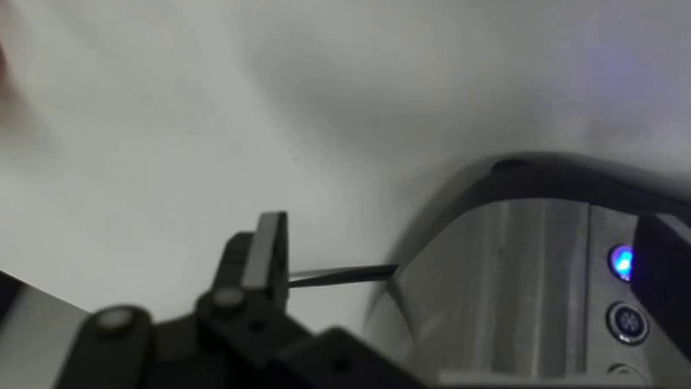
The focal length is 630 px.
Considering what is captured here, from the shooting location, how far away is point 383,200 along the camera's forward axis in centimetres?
26.0

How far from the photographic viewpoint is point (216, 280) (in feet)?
0.414

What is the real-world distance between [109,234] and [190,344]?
0.857ft

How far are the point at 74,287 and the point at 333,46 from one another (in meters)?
0.324

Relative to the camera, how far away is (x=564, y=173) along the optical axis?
8.08 inches

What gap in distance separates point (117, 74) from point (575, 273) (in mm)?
172

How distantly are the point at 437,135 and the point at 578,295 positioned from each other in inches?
2.77

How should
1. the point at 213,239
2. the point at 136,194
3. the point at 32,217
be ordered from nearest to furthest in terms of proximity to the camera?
the point at 136,194
the point at 213,239
the point at 32,217

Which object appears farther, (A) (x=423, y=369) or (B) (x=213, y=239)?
(B) (x=213, y=239)

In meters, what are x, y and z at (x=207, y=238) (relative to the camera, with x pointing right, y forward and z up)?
(-0.072, 0.327, -0.023)

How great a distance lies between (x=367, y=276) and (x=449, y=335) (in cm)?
11.5

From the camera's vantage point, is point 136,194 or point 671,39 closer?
point 671,39

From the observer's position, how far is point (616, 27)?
16.5cm

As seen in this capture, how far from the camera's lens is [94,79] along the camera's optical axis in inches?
9.32

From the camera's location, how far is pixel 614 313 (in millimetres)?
178

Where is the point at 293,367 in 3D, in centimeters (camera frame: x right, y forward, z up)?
(-0.8, 9.2, -2.5)

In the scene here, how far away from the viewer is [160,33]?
0.207 m

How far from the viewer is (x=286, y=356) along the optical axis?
0.095 metres

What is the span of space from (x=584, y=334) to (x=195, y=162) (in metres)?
0.168

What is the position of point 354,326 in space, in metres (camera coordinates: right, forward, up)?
(0.005, 0.372, -0.077)

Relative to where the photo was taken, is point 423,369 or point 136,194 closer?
point 423,369

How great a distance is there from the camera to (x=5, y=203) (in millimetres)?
349

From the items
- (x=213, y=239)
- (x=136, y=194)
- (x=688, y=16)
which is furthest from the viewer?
(x=213, y=239)
